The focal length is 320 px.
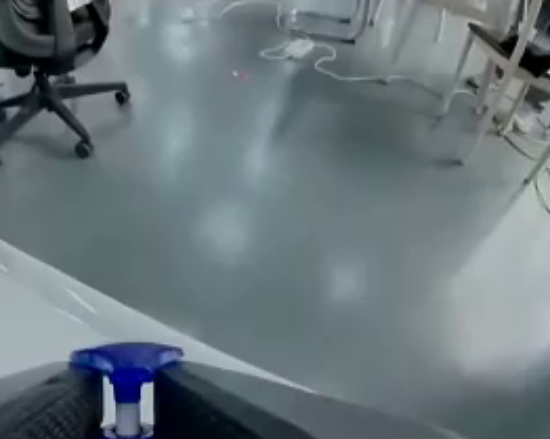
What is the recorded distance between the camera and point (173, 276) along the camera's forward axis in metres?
0.756

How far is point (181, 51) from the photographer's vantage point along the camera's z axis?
163.5 cm

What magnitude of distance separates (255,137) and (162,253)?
0.585m

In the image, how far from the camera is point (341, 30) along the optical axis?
2.112 metres

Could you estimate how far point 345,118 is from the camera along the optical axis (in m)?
1.347

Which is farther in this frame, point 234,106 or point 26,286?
point 234,106

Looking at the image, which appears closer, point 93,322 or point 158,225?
point 93,322

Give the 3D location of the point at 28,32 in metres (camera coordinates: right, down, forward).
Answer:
(-0.622, -0.536, 0.603)

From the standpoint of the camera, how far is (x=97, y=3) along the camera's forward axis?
2.548 feet

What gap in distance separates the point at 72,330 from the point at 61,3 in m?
0.937

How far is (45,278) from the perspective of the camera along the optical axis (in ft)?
0.637

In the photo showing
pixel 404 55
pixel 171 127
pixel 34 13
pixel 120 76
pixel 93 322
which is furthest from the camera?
pixel 404 55

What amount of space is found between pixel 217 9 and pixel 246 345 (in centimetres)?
248.8

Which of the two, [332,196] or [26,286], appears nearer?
[26,286]

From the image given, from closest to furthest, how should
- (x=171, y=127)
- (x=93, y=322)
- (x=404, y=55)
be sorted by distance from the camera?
(x=93, y=322) → (x=171, y=127) → (x=404, y=55)

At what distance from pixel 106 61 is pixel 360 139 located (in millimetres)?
1369

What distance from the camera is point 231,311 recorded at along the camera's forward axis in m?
0.736

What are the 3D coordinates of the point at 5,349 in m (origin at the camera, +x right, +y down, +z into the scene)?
(-0.175, 0.098, 0.156)

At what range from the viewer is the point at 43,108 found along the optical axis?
93.0cm

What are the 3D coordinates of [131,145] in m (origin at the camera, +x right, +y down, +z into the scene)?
(-0.494, -0.268, 1.037)

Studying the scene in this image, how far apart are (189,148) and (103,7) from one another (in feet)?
1.883

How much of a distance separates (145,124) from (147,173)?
0.291m

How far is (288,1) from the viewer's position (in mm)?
2561
